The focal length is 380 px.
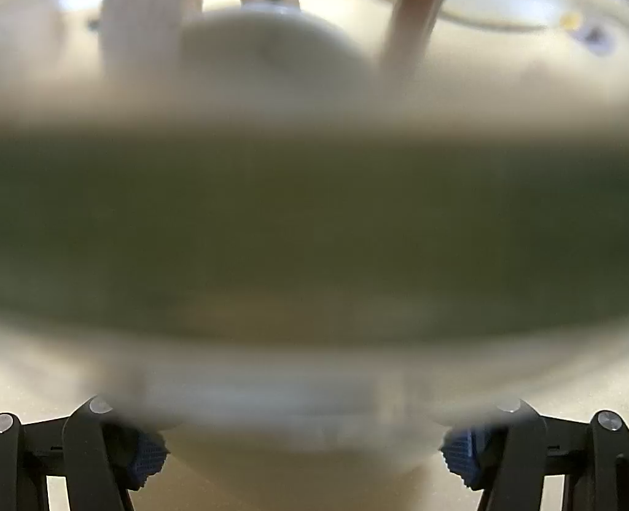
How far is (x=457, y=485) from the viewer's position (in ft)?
0.414

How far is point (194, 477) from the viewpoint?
128 mm

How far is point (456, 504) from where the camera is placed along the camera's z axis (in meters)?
0.120

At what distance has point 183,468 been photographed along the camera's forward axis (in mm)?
130

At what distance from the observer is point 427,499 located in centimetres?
12.3

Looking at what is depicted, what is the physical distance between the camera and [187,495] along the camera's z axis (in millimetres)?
122

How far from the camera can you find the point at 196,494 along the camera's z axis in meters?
0.123
